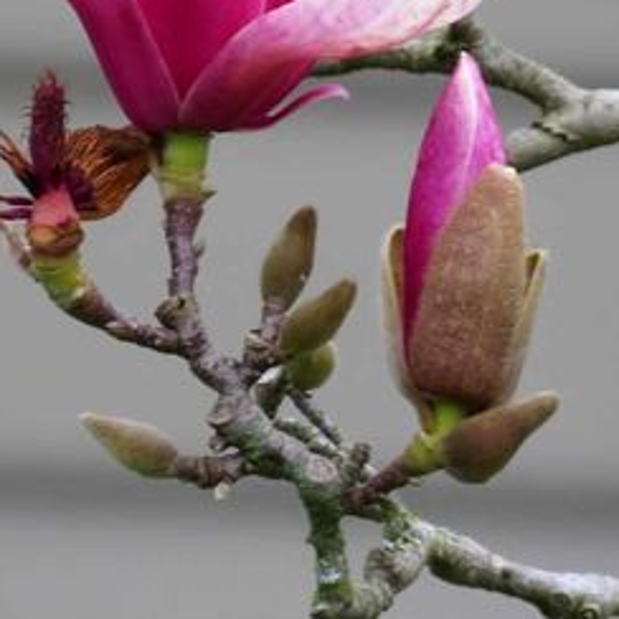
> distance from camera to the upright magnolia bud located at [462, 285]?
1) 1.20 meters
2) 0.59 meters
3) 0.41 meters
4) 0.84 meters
2)
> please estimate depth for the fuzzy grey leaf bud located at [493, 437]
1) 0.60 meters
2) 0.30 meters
1)
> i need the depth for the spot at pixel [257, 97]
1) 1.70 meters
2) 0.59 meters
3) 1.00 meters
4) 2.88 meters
2)
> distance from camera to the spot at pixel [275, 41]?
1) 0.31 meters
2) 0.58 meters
2)
